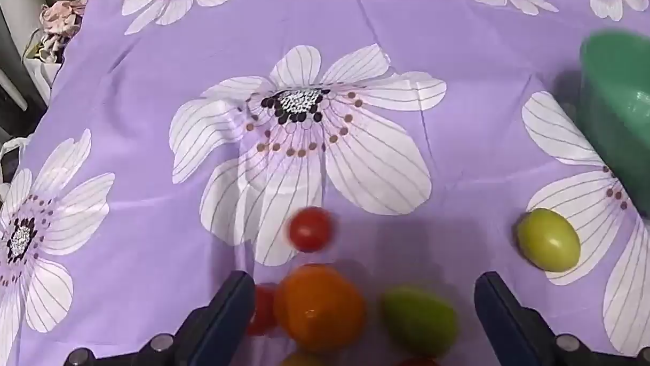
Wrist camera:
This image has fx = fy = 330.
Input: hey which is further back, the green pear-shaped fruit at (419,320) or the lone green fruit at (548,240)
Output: the lone green fruit
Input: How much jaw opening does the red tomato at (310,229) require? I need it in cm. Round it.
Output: 3cm
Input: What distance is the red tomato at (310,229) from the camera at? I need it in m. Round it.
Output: 0.19m
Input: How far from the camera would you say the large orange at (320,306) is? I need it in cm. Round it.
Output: 14cm
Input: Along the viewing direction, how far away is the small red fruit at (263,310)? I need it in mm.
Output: 157mm
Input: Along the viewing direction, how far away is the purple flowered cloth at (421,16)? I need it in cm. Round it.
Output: 40cm
